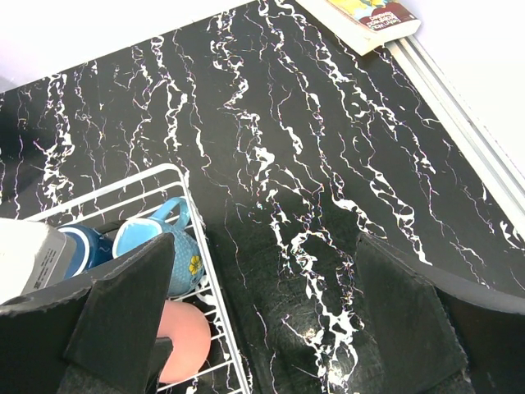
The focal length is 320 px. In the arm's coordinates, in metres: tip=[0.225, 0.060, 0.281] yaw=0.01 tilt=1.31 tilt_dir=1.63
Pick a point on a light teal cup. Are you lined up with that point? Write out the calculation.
Light teal cup: at (137, 230)
Spot straight below the gripper: (305, 307)
Offset right in the image ≈ -0.158 m
Offset up in the image ≈ 0.066 m
Image right, in the arm's axes = (cos(yaw), sin(yaw)) = (cos(0.01), sin(0.01)) = (1.000, 0.010)
Image up, in the arm's axes = (-sin(yaw), cos(yaw)) = (-0.010, 1.000)
Move = offset right * image right + offset up * image up = -0.158 * (1.000, 0.010) + 0.066 * (-0.010, 1.000) = (-0.159, 0.064) m
New position = tip + move = (0.225, 0.060) + (-0.159, 0.064) = (0.066, 0.124) m
Length of the move = sqrt((-0.159)^2 + 0.064^2) = 0.171 m
Lined up (within 0.02 m)? 0.171 >= 0.02, so no
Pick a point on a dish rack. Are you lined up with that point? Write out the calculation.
Dish rack: at (135, 196)
Spot straight below the gripper: (305, 307)
Offset right in the image ≈ -0.249 m
Offset up in the image ≈ 0.169 m
Image right, in the arm's axes = (cos(yaw), sin(yaw)) = (cos(0.01), sin(0.01)) = (1.000, 0.010)
Image up, in the arm's axes = (-sin(yaw), cos(yaw)) = (-0.010, 1.000)
Move = offset right * image right + offset up * image up = -0.249 * (1.000, 0.010) + 0.169 * (-0.010, 1.000) = (-0.251, 0.167) m
New position = tip + move = (0.225, 0.060) + (-0.251, 0.167) = (-0.026, 0.227) m
Length of the move = sqrt((-0.251)^2 + 0.167^2) = 0.301 m
Lined up (within 0.02 m)? 0.301 >= 0.02, so no
